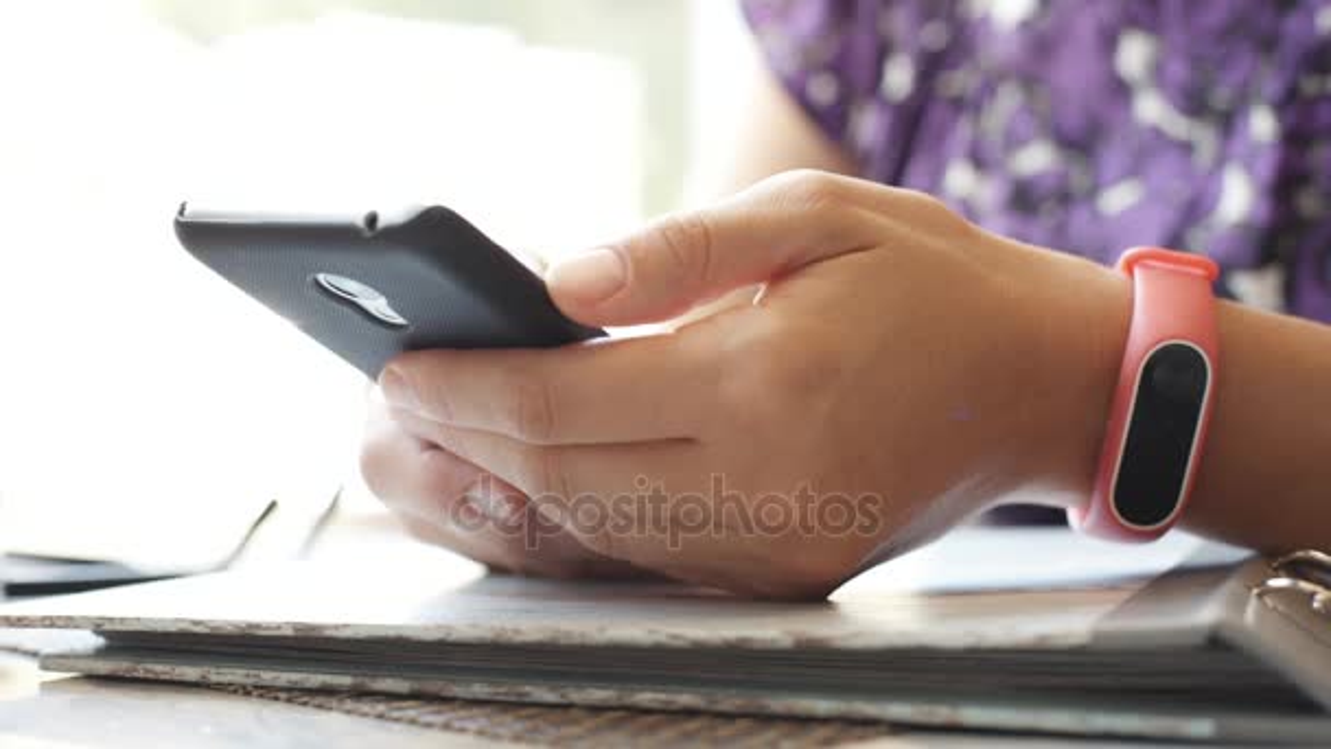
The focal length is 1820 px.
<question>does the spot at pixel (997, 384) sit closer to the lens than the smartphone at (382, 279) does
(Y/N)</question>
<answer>N.</answer>
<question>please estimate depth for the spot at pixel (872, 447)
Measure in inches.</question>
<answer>About 16.7 inches.</answer>
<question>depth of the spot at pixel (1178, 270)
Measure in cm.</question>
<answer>About 48.9 centimetres.</answer>
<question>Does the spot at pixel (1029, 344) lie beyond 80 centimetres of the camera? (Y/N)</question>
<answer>N.</answer>
